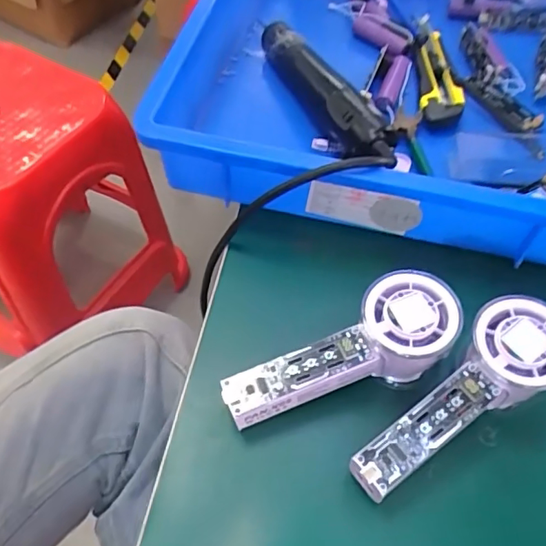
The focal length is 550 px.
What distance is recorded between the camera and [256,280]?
0.42m

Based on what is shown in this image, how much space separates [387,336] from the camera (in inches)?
12.69

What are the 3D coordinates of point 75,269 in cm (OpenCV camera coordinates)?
(-47.4, -0.9, 131.6)

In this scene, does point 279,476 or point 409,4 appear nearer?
point 279,476

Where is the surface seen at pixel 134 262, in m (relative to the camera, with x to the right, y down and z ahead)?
(-0.292, -0.022, 1.152)

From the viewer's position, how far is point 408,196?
0.37 m

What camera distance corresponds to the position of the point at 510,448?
1.123 feet

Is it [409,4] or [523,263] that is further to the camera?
[409,4]

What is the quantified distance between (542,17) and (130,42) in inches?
70.87

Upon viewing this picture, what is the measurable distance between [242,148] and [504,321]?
20.6 centimetres

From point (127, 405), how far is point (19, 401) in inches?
3.40

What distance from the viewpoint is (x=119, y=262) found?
1480mm

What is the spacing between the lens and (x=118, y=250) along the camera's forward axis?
146.2cm

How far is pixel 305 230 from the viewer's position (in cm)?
42.6

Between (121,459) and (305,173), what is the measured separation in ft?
0.83

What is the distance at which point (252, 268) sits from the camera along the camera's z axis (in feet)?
1.38

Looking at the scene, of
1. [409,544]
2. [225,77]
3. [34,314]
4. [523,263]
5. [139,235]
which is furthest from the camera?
[139,235]

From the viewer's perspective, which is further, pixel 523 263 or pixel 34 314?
pixel 34 314

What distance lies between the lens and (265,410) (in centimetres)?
32.5

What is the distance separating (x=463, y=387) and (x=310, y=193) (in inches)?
6.90

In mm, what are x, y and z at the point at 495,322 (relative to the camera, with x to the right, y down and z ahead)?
(131, 29, 324)

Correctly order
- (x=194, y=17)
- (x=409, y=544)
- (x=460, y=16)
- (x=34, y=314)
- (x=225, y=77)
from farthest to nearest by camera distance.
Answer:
(x=34, y=314), (x=460, y=16), (x=225, y=77), (x=194, y=17), (x=409, y=544)

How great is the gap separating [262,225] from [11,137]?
65.5 centimetres
